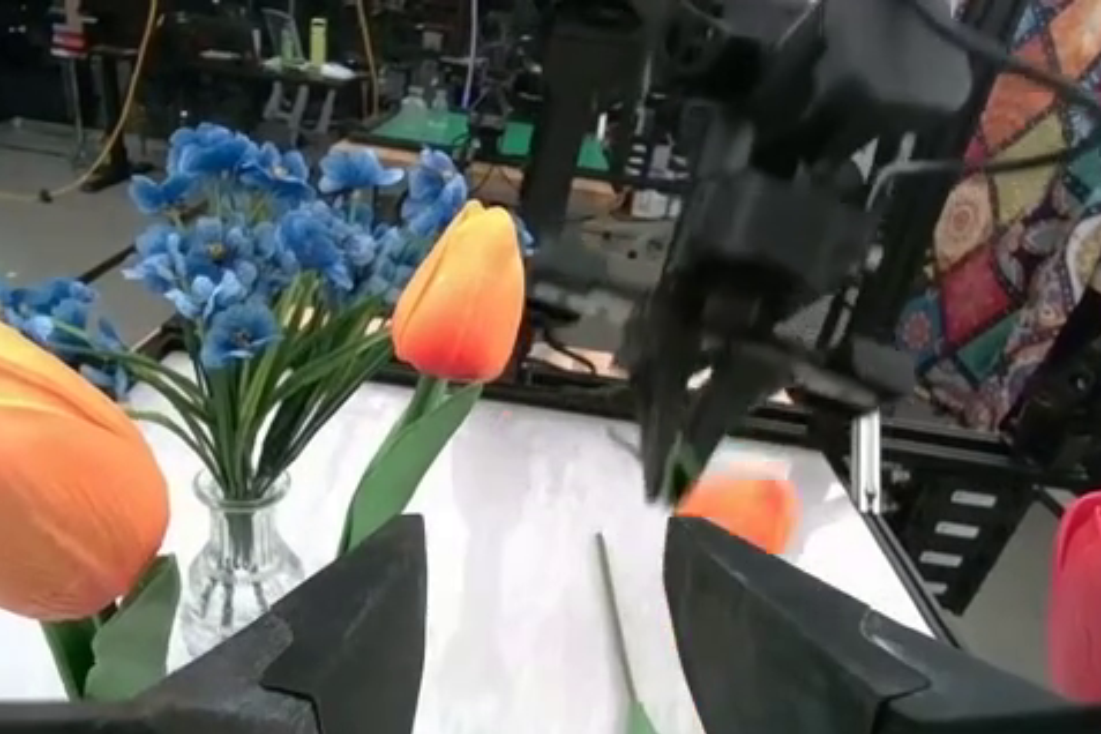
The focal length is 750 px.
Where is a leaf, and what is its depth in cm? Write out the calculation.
Position in the image: (130, 645)
Edge pixels: (106, 623), (167, 635)
Apparent span = sqrt((167 - 106)**2 + (635 - 623)**2) = 62 px
Actual span ~ 1.1 cm
Distance = focal length * actual span / apparent span = 750 * 1.1 / 62 = 13.3 cm
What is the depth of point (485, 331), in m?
0.191
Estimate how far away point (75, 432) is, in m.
0.091
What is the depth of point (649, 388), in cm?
35.4
